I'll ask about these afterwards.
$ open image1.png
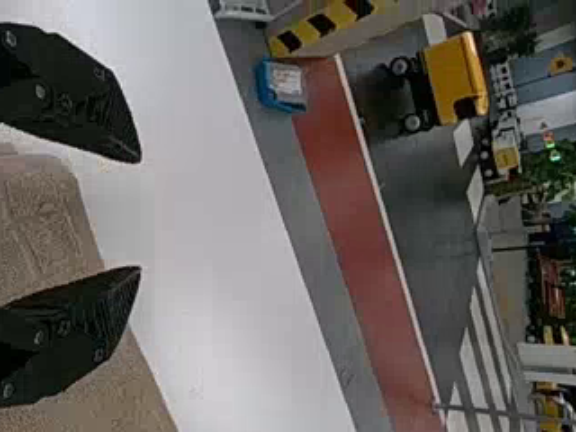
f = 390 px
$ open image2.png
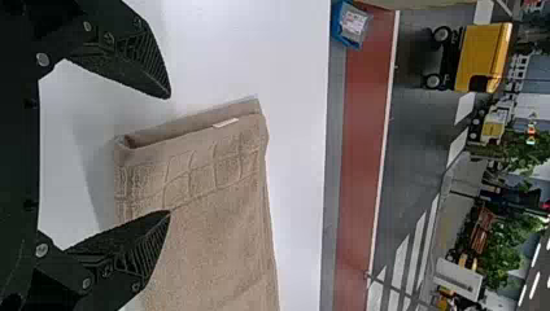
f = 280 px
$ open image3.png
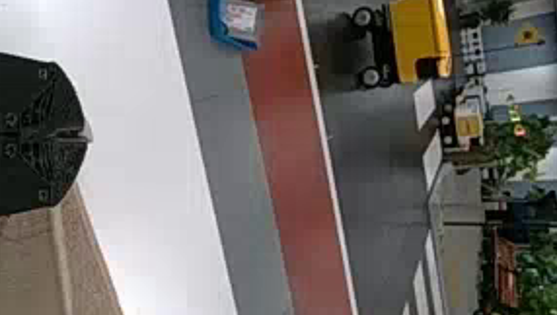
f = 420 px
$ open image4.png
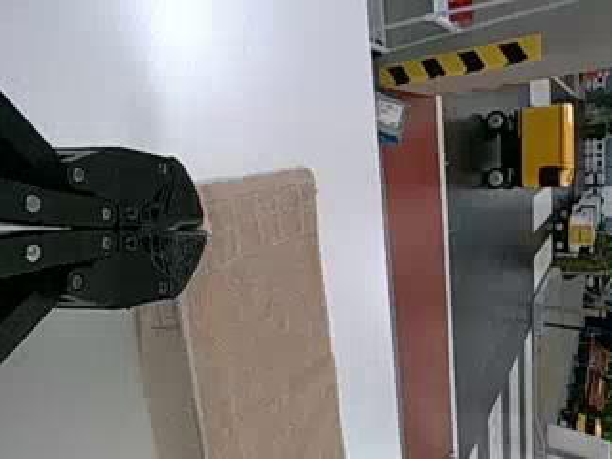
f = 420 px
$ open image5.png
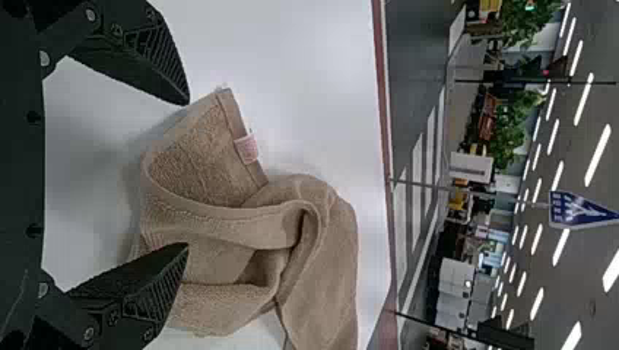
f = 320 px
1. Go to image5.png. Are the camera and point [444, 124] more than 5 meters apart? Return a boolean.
True
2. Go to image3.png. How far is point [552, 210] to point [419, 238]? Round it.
The estimated distance from point [419, 238] to point [552, 210] is 1.7 meters.
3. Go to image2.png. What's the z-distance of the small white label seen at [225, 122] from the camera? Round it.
Measured from the camera, the small white label seen at [225, 122] is 0.3 meters away.
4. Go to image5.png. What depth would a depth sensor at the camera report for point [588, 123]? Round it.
Relative to the camera, point [588, 123] sits at a depth of 6.4 meters.
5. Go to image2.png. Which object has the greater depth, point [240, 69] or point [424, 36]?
In terms of distance to the camera, between point [240, 69] and point [424, 36] the larger belongs to point [424, 36].
